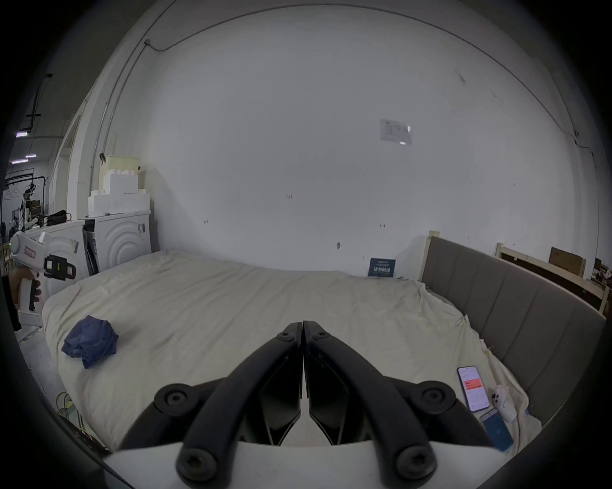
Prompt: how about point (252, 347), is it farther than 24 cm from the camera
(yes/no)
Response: yes

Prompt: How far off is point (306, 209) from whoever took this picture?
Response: 112.2 cm

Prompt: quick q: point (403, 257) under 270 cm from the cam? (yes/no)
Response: yes

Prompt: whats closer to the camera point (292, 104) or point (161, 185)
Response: point (292, 104)

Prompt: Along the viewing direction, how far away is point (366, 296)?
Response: 81.9 cm

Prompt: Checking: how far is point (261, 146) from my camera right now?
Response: 107.1 cm

